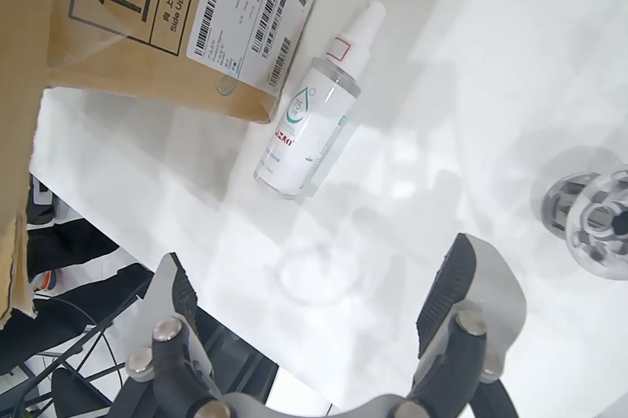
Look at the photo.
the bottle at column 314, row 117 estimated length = 14.9 centimeters
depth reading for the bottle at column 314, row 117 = 18.9 centimeters
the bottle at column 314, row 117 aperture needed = 3.8 centimeters
